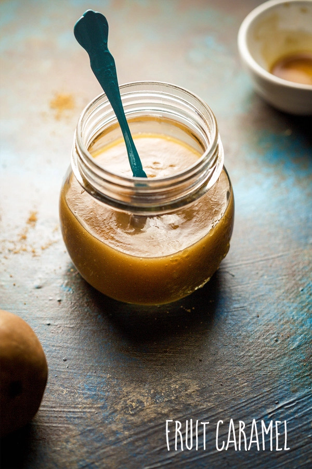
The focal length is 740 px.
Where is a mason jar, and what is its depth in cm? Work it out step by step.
Position in the image: (152, 208)
Edge pixels: (142, 304), (153, 82)
Apparent size = sqrt((153 - 142)**2 + (304 - 82)**2) = 222 px
True size ~ 10.6 cm
Depth = focal length * true size / apparent size = 740 * 10.6 / 222 = 35.3 cm
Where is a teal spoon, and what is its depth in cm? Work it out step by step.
Position in the image: (106, 74)
Edge pixels: (86, 11), (141, 177)
Apparent size = sqrt((141 - 86)**2 + (177 - 11)**2) = 175 px
True size ~ 7.8 cm
Depth = focal length * true size / apparent size = 740 * 7.8 / 175 = 33.0 cm
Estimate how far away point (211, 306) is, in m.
0.391
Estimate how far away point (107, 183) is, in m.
0.329
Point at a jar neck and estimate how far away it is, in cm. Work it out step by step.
Position in the image: (153, 187)
Edge pixels: (72, 163), (218, 137)
Apparent size = sqrt((218 - 72)**2 + (163 - 137)**2) = 148 px
True size ~ 6.9 cm
Depth = focal length * true size / apparent size = 740 * 6.9 / 148 = 34.5 cm
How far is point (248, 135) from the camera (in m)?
0.470
